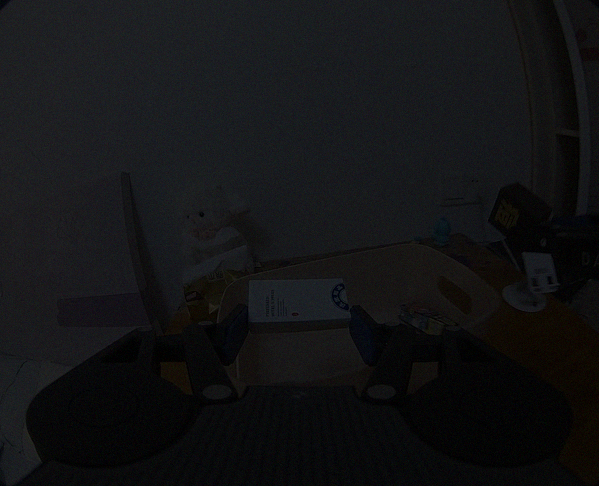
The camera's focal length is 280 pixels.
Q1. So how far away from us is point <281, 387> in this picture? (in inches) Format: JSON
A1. {"result_in": 2.4}

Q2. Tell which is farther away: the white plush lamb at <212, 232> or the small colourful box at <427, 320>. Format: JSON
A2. {"result": "white plush lamb"}

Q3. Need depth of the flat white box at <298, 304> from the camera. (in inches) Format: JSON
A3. {"result_in": 5.7}

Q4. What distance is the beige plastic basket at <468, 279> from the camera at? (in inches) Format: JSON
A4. {"result_in": 11.5}

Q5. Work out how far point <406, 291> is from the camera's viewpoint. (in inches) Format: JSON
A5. {"result_in": 16.2}

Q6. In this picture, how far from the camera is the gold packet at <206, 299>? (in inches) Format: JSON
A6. {"result_in": 17.1}

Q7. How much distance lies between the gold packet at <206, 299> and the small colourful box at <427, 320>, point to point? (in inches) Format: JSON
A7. {"result_in": 13.4}

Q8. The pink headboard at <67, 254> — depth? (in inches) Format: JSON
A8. {"result_in": 21.7}

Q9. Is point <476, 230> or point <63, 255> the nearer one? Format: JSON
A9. {"result": "point <63, 255>"}

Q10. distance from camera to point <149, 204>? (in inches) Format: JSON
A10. {"result_in": 23.8}

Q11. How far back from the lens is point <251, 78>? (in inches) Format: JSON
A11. {"result_in": 20.8}

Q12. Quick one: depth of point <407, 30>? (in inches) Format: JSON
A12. {"result_in": 19.5}

